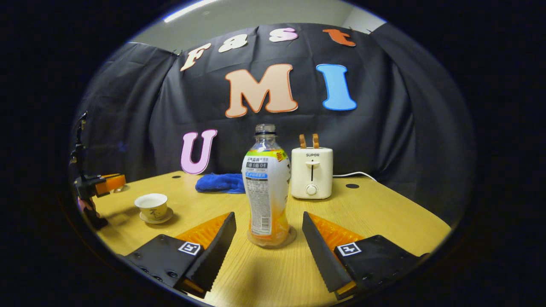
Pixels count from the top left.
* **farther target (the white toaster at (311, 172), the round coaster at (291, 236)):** the white toaster
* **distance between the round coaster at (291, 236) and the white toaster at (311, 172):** 0.212 metres
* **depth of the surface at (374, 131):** 0.494 metres
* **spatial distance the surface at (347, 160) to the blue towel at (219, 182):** 0.551 metres
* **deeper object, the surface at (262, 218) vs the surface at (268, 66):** the surface at (268, 66)
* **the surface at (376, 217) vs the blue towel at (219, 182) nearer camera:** the surface at (376, 217)
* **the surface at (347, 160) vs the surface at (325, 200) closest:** the surface at (325, 200)
